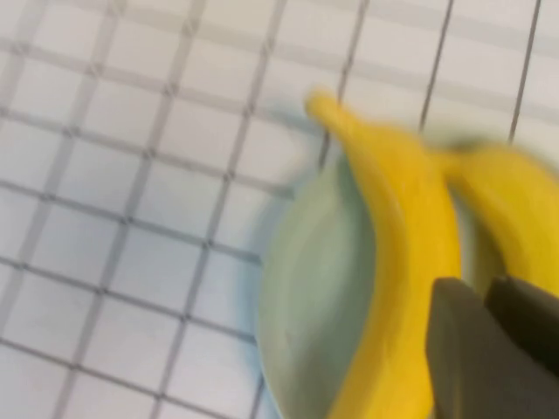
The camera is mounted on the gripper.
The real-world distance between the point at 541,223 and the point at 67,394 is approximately 26.6 cm.
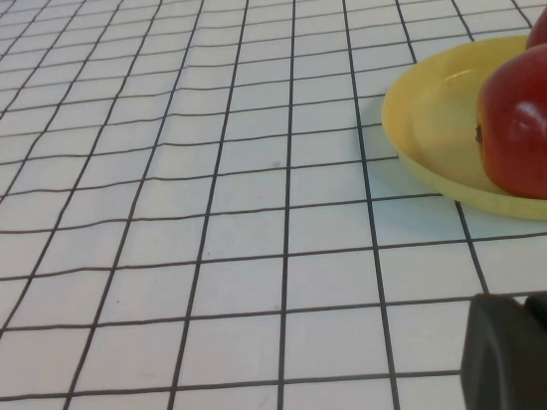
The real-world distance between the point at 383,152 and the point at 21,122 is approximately 29.8 cm.
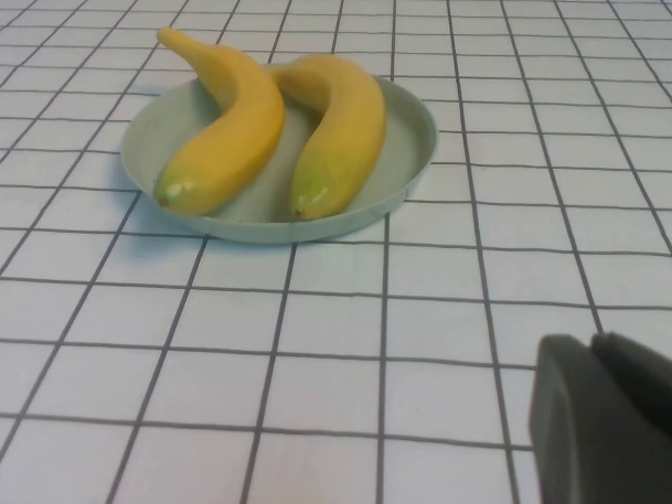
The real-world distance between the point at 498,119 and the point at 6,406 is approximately 36.5 cm.
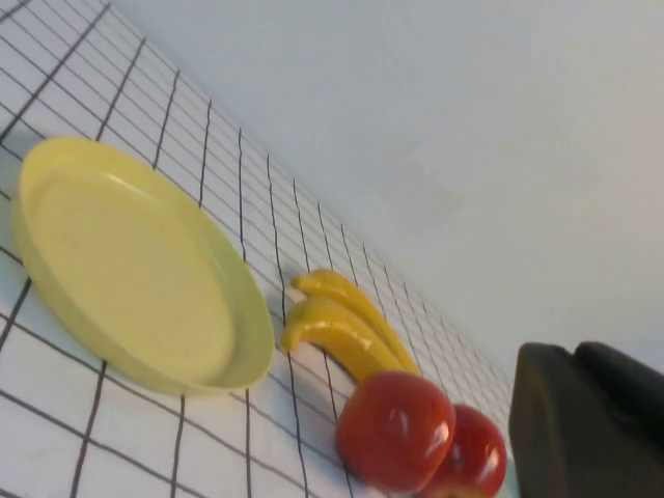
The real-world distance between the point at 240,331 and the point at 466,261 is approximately 55.1 cm.
